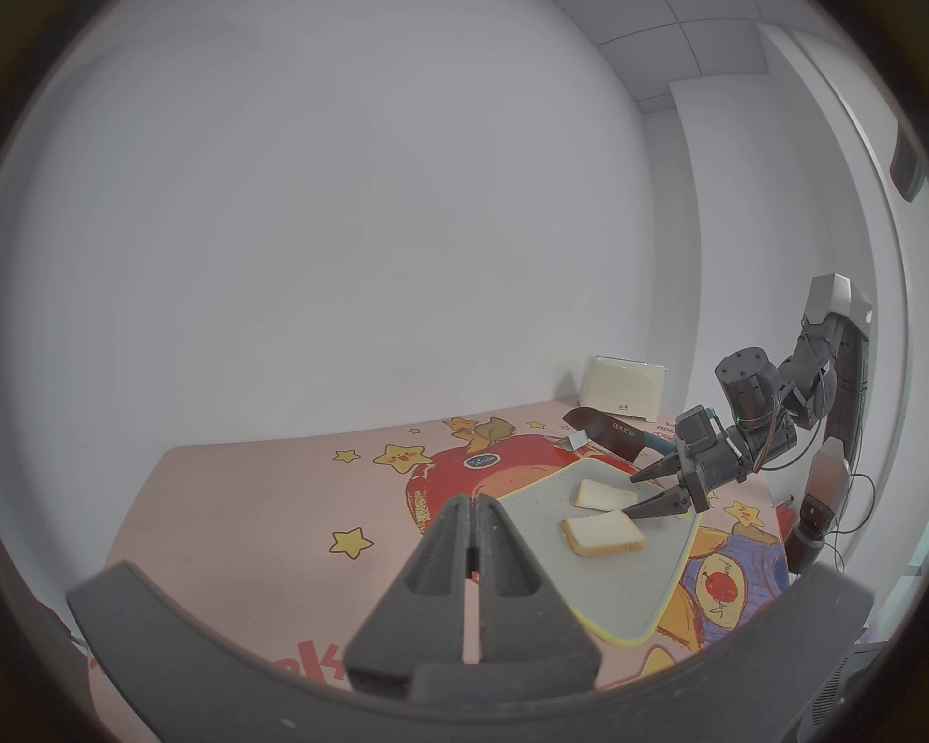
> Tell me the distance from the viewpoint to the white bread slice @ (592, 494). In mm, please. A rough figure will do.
276 mm
